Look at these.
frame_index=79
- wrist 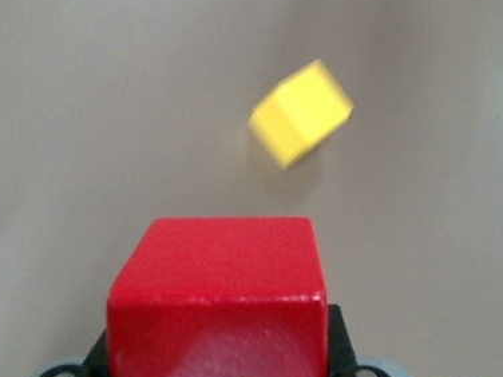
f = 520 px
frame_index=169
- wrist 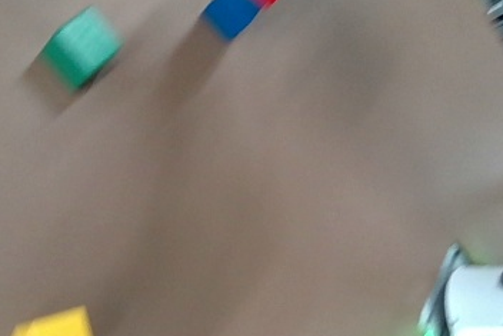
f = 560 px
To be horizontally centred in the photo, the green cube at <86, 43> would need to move right.
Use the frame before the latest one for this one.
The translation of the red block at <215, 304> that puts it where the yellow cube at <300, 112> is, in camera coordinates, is 1.6 inches to the right, 2.0 inches up and 11.6 inches forward.
